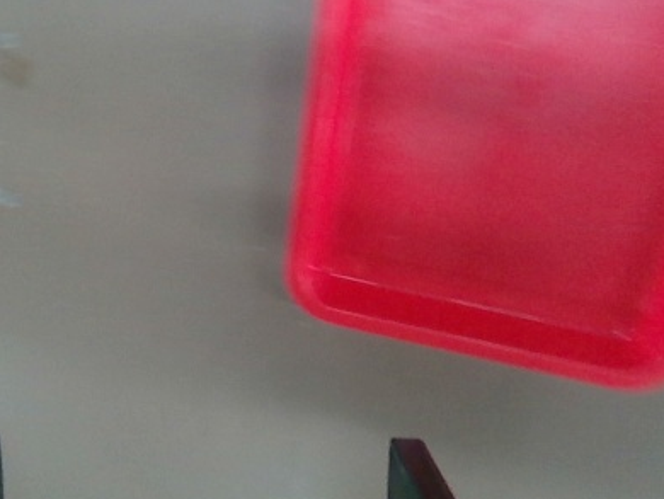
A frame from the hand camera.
> Is the plain red tray at <515, 315> still farther away than 170 mm along the line the tool tip is pointing?
Yes.
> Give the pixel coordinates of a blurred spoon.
I don't see a blurred spoon.
